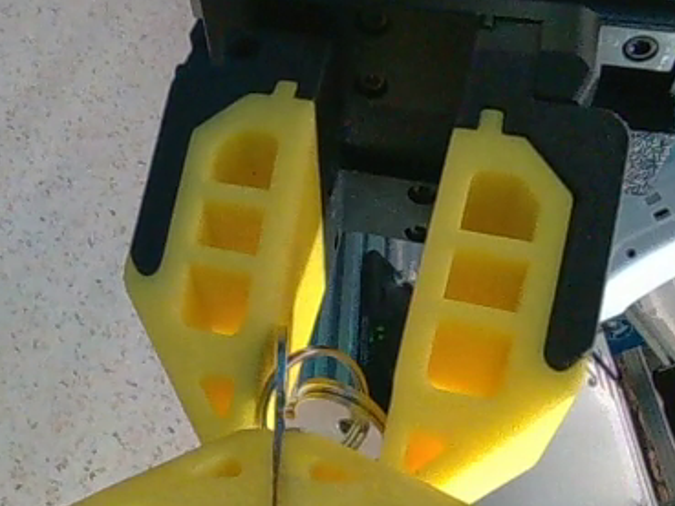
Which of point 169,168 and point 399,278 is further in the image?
point 399,278

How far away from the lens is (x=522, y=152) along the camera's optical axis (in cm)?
11.3

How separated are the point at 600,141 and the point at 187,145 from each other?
2.59 inches

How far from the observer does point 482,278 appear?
11.2 cm

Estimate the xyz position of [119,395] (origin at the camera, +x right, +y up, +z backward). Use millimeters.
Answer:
(-99, -65, -320)

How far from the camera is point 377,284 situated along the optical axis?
1.866 ft

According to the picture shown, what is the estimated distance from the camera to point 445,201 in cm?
11.1

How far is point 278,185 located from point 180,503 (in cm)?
5.7

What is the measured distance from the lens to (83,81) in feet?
1.31

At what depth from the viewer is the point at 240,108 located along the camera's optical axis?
119 mm

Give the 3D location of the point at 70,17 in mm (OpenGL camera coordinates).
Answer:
(-165, 145, -417)

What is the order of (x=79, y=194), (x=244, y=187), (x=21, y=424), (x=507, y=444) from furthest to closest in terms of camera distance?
(x=79, y=194), (x=21, y=424), (x=244, y=187), (x=507, y=444)

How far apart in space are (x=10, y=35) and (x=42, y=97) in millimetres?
40

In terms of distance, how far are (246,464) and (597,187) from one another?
66 millimetres

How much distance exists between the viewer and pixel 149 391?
336 millimetres

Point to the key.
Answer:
(277, 399)

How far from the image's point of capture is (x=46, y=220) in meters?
0.33

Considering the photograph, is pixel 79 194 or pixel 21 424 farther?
pixel 79 194
